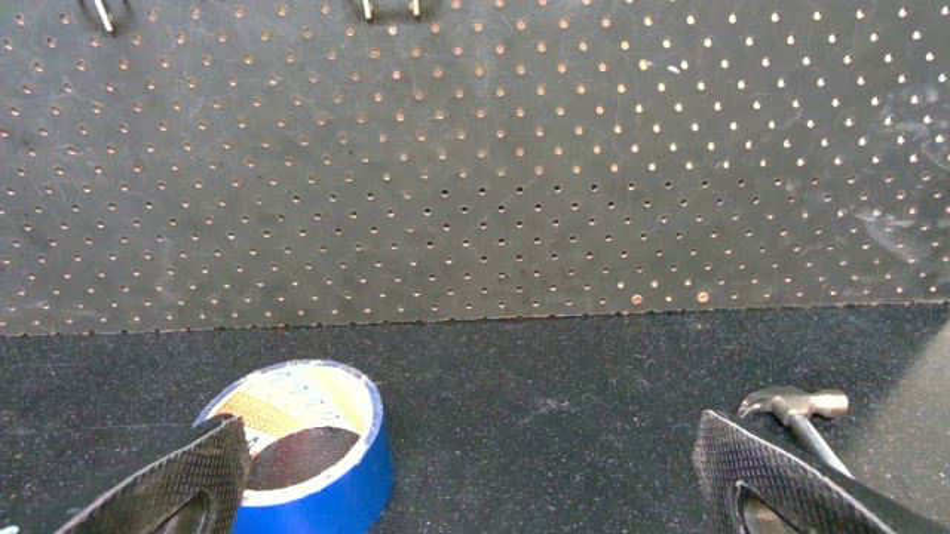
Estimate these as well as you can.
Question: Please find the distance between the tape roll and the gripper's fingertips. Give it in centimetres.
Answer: 20.6 cm.

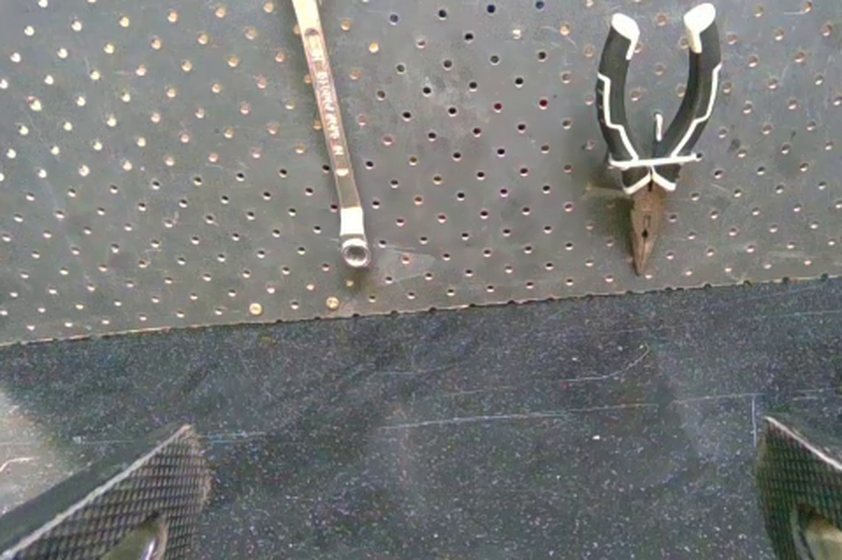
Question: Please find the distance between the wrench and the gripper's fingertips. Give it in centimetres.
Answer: 26.3 cm.

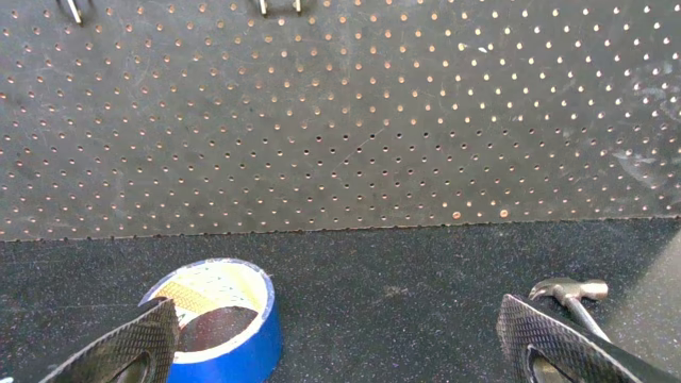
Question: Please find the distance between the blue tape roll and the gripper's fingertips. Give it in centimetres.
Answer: 14.7 cm.

